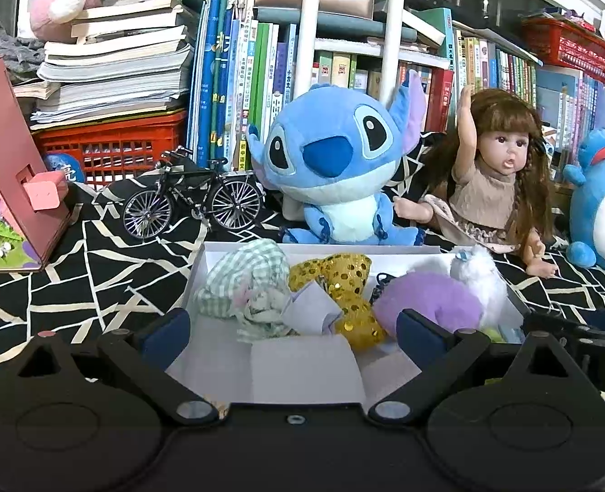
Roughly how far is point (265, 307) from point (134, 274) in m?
0.173

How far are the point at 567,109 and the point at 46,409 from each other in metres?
0.724

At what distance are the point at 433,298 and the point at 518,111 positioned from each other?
28.3 centimetres

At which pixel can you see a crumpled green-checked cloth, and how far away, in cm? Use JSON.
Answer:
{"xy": [248, 274], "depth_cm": 25.5}

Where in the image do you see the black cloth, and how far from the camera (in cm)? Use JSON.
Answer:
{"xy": [70, 271], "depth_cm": 30.4}

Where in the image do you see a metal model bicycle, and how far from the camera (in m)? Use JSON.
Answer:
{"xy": [192, 196], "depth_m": 0.401}

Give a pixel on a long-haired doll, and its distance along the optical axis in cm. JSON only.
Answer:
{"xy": [495, 175], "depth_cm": 38.5}

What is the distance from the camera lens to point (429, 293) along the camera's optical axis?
0.768ft

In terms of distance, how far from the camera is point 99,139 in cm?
35.8

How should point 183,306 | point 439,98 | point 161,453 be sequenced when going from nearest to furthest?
point 161,453 < point 183,306 < point 439,98

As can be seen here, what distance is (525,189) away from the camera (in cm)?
38.2

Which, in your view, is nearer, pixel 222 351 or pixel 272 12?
pixel 222 351

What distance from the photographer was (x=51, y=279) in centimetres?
28.5

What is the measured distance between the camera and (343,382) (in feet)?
0.553

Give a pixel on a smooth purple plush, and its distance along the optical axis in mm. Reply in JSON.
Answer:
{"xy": [426, 302], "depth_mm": 230}

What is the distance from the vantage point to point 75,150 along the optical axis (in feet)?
1.192

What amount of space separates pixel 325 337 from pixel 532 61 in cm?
61.8

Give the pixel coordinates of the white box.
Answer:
(200, 268)

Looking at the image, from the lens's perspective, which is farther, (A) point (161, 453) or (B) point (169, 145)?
(B) point (169, 145)

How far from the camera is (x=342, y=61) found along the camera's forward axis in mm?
408

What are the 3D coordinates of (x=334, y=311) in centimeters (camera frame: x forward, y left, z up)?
(20.8, -2.0, -4.1)

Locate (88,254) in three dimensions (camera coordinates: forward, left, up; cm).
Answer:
(33.5, 24.6, -1.3)

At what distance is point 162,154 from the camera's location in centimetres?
38.2
